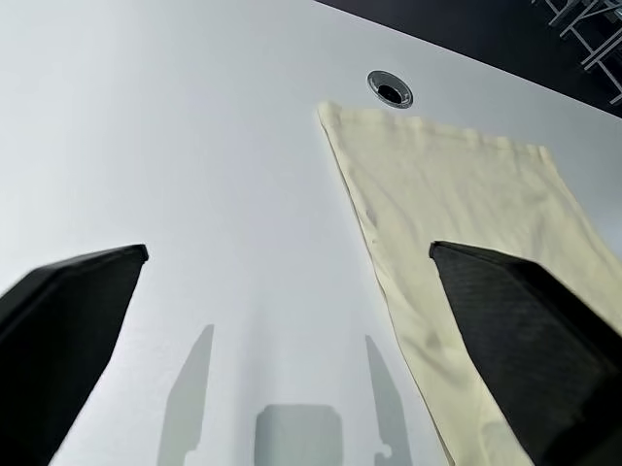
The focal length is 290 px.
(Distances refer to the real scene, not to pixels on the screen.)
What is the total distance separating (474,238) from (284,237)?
182mm

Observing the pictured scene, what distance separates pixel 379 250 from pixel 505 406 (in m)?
0.167

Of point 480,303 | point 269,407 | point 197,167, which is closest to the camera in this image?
point 480,303

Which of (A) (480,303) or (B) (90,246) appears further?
(B) (90,246)

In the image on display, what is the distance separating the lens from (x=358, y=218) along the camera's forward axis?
239 millimetres

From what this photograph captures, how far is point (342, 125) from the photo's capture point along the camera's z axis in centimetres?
28.5

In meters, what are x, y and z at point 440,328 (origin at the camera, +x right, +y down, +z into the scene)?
(0.094, 0.059, 0.212)

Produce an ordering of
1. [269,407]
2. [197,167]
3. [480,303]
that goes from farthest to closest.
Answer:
1. [197,167]
2. [269,407]
3. [480,303]

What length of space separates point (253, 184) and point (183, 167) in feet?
0.163

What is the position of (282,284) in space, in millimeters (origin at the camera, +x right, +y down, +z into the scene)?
(-19, 25, 191)

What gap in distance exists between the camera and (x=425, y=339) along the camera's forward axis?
20.4 cm

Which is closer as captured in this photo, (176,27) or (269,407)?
(269,407)

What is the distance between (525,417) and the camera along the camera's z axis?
6.0cm

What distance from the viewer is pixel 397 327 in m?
0.202

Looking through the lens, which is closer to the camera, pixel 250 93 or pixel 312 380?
pixel 312 380

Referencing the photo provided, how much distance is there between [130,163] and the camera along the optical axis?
0.648ft

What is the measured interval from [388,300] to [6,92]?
0.296 meters

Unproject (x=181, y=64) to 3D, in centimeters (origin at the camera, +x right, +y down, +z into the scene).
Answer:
(-11.1, -15.7, 25.3)

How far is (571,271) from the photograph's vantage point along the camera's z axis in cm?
29.7

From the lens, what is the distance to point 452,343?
0.209m

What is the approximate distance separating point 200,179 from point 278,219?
2.43 inches

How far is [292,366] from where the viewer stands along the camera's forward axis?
0.169 m

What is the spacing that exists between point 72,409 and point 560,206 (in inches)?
17.89
